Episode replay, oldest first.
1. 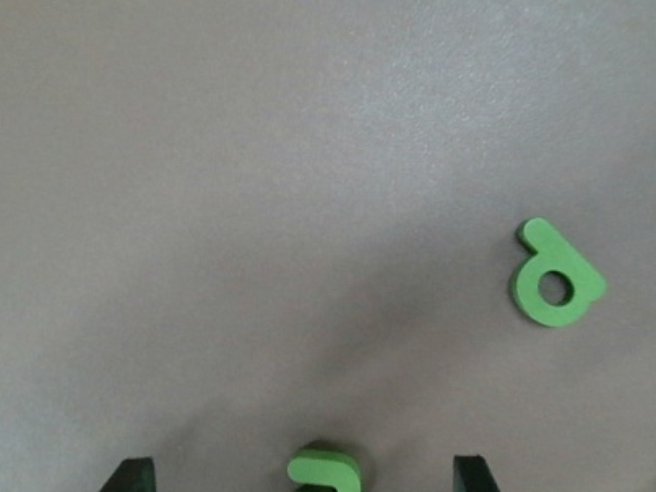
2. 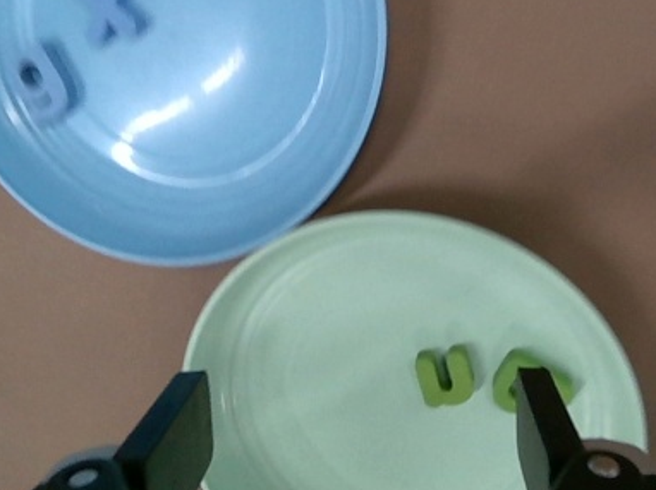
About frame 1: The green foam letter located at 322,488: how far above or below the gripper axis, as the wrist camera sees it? It's 1.0in down.
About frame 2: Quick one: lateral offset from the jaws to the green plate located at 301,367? Should be 1.4in to the left.
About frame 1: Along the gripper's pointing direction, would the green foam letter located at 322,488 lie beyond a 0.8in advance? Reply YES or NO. YES
